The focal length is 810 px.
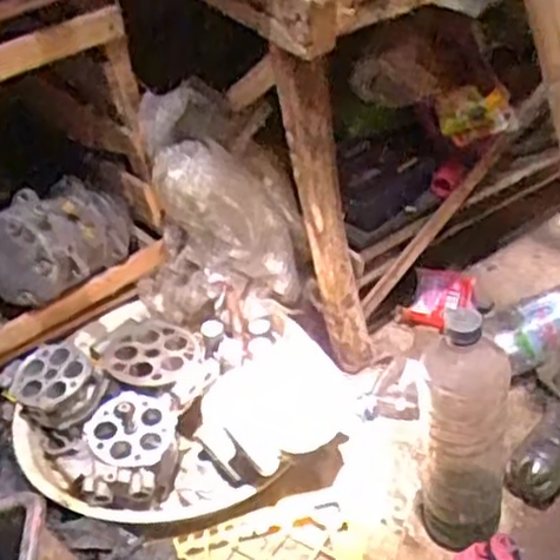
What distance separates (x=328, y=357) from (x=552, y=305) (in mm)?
293

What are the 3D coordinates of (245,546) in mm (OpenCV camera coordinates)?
(-39, 296, 882)

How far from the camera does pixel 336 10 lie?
70.5 cm

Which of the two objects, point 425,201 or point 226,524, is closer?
point 226,524

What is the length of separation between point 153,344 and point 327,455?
9.59 inches

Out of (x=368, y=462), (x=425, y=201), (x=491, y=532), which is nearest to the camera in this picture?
(x=491, y=532)

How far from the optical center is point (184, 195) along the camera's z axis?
1024mm

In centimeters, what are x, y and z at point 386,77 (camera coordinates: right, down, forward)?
(14.0, -25.8, 108.3)

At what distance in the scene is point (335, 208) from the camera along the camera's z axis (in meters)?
0.88

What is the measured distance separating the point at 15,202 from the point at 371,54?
45.5cm

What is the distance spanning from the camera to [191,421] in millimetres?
942

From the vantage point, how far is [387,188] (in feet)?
3.50

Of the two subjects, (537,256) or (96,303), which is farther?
(537,256)

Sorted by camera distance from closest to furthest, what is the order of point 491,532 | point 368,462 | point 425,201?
point 491,532, point 368,462, point 425,201

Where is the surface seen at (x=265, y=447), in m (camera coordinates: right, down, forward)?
(-0.017, 0.197, 0.946)

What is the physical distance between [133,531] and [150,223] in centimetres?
41.0

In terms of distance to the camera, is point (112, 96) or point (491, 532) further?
point (112, 96)

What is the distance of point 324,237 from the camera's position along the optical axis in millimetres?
916

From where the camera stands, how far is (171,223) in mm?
1070

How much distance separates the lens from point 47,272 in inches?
39.11

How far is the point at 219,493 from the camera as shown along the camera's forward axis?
0.92m

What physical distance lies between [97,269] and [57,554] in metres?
0.41

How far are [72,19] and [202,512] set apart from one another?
1.737 feet
